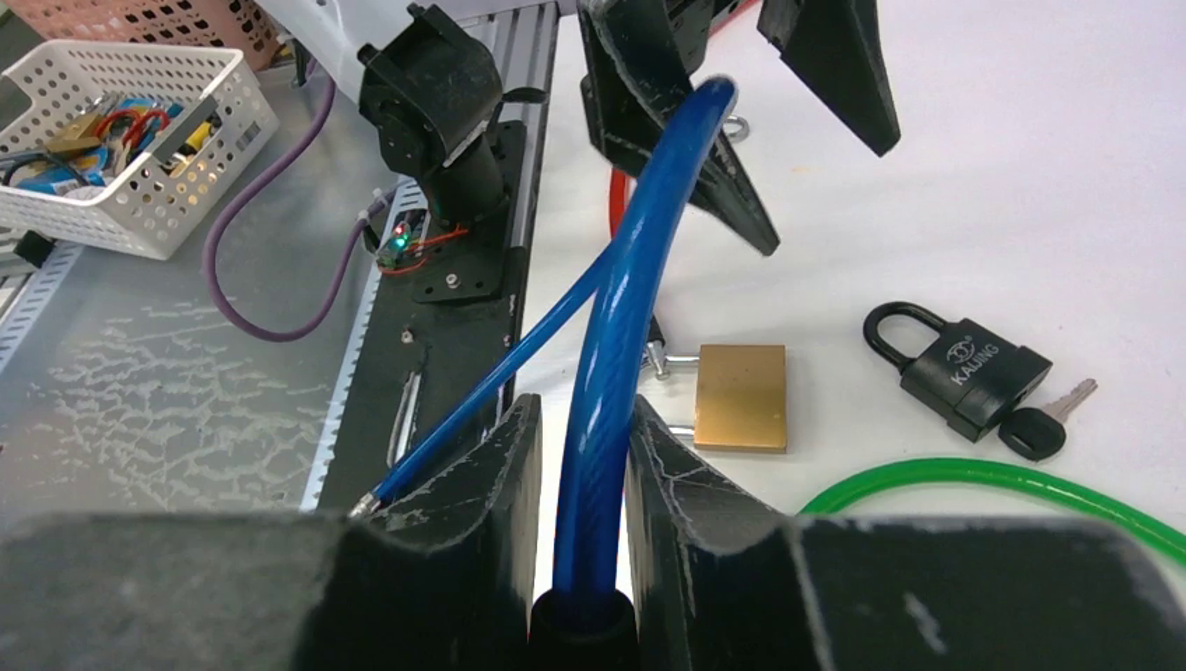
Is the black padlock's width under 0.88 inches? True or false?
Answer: false
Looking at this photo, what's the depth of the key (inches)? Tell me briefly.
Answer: I'd estimate 12.1 inches.
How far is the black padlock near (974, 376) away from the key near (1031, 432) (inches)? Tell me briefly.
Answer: About 1.6 inches, straight-line.
